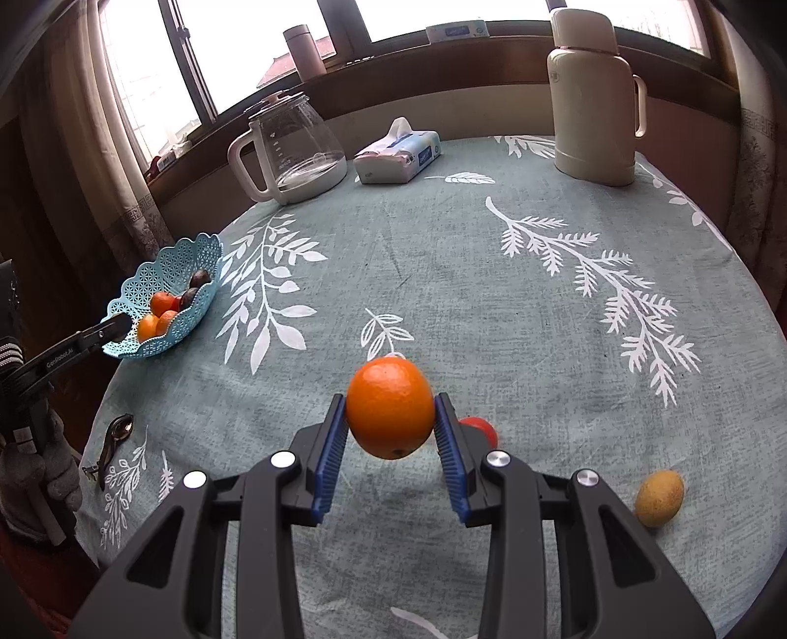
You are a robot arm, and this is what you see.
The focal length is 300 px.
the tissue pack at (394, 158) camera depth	0.383 meters
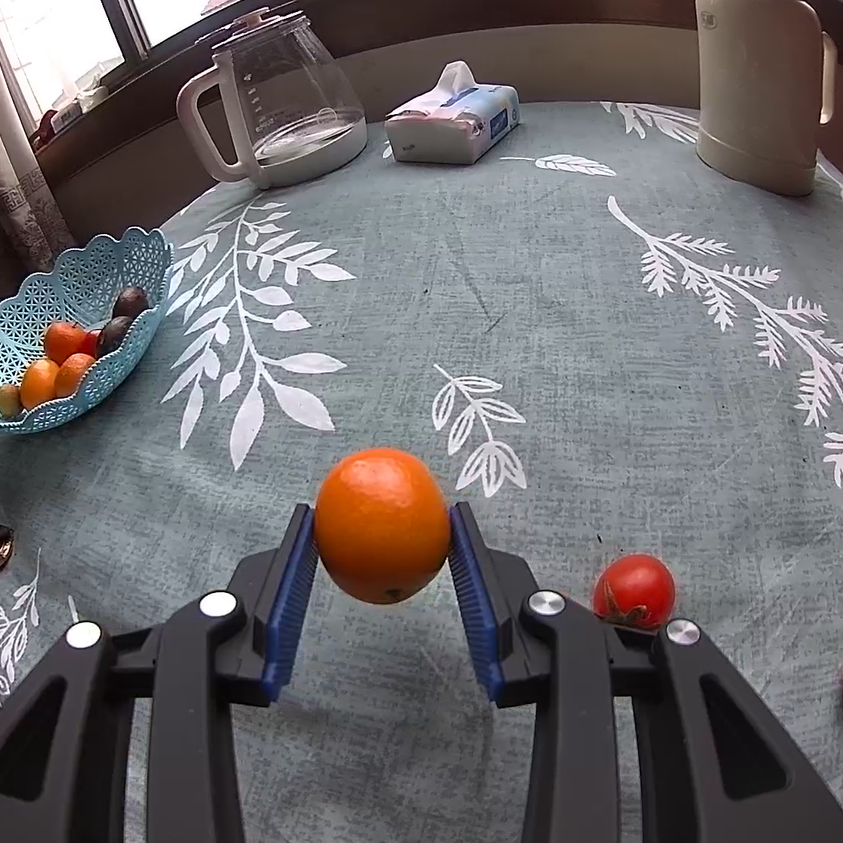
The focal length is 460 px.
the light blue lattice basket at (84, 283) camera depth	0.355 meters
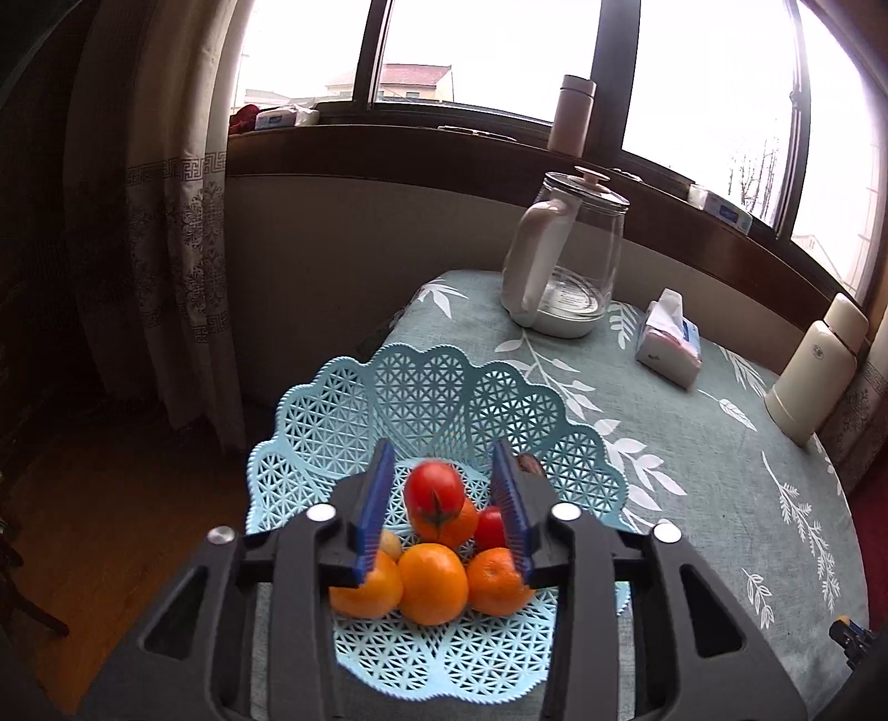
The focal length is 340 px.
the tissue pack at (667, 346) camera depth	0.366 meters
